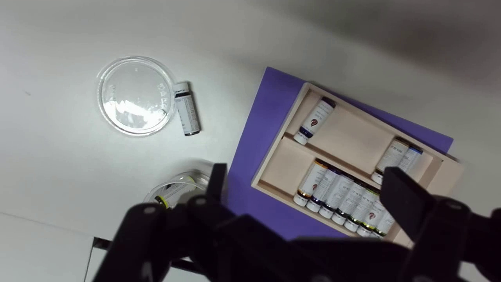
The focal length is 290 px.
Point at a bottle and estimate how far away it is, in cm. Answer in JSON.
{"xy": [183, 98], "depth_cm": 43.3}
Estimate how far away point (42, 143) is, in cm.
44.9
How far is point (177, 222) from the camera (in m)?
0.111
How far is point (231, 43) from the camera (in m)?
0.432
